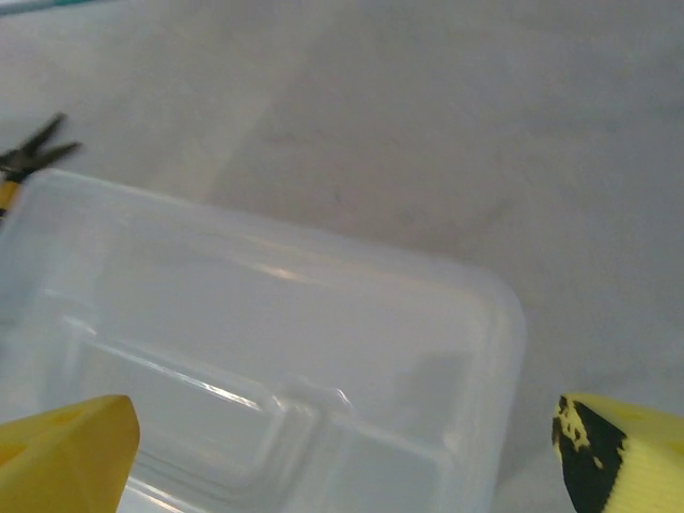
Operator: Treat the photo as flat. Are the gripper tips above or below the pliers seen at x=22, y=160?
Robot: below
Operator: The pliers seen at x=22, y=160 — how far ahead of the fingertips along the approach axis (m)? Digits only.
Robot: 0.314
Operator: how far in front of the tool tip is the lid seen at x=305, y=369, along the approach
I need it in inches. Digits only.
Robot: 6.0
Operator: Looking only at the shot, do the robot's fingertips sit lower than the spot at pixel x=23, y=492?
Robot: no
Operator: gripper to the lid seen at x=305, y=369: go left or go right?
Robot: left
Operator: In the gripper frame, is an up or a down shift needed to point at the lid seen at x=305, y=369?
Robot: down
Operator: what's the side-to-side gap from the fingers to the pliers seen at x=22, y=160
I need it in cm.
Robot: 29.2 to the left
